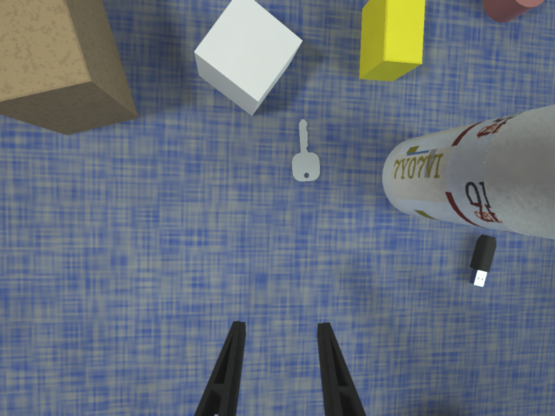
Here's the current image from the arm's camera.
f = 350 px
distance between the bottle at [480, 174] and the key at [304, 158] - 12.0 centimeters
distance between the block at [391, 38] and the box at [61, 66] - 18.4 centimeters
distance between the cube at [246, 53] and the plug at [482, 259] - 23.1 centimeters
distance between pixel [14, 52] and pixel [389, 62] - 19.9 centimeters
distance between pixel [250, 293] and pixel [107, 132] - 15.0 centimeters
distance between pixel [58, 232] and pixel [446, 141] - 25.3 centimeters
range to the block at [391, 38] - 22.2 centimeters
